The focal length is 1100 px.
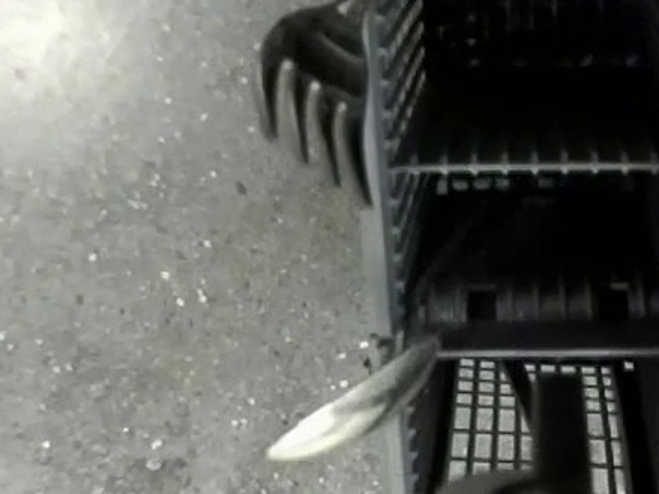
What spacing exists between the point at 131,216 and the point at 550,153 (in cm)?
18.5

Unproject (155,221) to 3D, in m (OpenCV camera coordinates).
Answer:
(-0.058, -0.008, 0.402)

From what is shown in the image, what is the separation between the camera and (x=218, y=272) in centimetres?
40.6

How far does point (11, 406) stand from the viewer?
44.1 cm

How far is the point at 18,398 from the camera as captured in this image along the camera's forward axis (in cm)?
44.0

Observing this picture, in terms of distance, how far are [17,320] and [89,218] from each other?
51 mm

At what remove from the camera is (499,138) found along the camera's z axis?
27.7 centimetres

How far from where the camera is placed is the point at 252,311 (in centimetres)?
41.1

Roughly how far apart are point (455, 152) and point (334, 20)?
0.163 ft

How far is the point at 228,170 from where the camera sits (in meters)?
0.39

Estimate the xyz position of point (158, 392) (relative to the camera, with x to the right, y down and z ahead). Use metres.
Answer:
(-0.062, 0.055, 0.430)

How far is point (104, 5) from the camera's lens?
1.232 ft

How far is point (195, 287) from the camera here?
0.41 metres

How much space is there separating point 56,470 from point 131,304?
0.270 feet

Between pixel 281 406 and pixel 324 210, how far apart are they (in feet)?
0.27

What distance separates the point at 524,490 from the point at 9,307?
330 mm

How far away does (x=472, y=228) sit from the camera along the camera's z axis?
31.1cm

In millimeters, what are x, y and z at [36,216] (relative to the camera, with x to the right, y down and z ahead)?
(-98, -9, 409)
